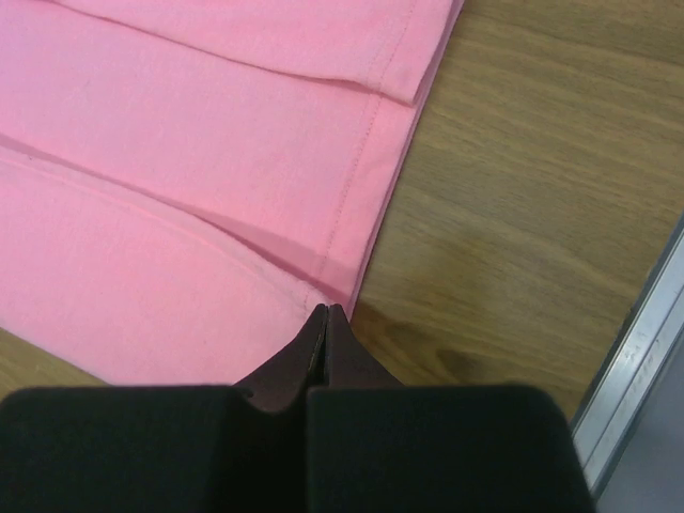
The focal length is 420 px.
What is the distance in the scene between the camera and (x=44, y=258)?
0.230m

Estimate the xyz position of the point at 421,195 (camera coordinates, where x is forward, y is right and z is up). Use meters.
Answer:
(0.185, 0.034, 0.028)

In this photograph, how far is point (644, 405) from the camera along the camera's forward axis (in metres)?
0.182

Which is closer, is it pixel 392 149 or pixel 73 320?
pixel 392 149

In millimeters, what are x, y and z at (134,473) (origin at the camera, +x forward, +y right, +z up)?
(30, -15, -15)

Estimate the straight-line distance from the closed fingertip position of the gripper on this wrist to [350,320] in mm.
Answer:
41

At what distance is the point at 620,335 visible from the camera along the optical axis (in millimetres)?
166

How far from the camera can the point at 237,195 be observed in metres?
0.205

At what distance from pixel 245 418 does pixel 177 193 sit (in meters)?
0.191

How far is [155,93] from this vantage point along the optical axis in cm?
21.8

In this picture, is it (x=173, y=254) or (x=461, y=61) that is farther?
(x=173, y=254)

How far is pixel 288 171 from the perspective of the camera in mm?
199

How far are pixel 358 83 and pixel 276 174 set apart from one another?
0.056 metres

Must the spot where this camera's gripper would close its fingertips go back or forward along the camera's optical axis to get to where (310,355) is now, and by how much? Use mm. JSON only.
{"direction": "back", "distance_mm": 51}

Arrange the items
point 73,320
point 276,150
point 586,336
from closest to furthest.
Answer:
point 586,336 → point 276,150 → point 73,320

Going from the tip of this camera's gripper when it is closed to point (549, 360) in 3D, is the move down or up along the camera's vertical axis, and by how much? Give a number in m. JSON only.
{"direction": "down", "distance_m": 0.022}

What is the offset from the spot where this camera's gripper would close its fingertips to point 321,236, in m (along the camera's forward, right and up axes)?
(0.045, -0.005, 0.030)

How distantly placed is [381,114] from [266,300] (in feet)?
0.328

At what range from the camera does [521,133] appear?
177mm

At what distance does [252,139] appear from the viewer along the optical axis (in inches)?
8.03

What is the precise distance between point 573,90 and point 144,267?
0.214 metres

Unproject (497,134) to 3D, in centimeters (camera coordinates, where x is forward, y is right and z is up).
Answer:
(17.9, 6.5, 5.3)

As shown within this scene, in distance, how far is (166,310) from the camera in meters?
0.211

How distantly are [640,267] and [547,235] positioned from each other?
0.036 meters

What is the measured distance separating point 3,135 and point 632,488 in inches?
14.61

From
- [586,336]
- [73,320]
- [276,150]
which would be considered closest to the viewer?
[586,336]

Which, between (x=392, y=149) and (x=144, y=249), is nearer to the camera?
(x=392, y=149)
